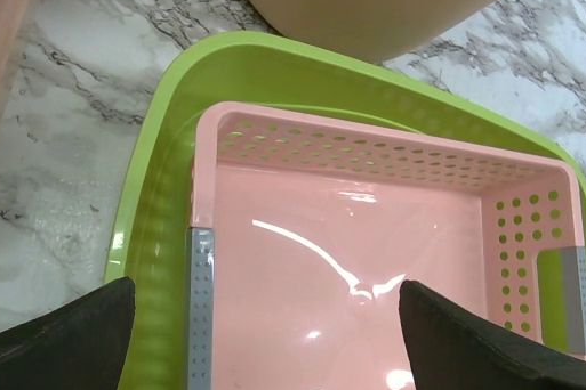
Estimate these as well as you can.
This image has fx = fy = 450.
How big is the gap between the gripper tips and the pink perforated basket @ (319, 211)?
19 centimeters in a straight line.
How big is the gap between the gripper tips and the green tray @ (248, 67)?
16 centimeters in a straight line.
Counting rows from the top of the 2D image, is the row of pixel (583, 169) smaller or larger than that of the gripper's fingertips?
The row number is smaller for pixel (583, 169).
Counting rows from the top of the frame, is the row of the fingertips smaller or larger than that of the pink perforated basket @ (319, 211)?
The row number is larger for the fingertips.
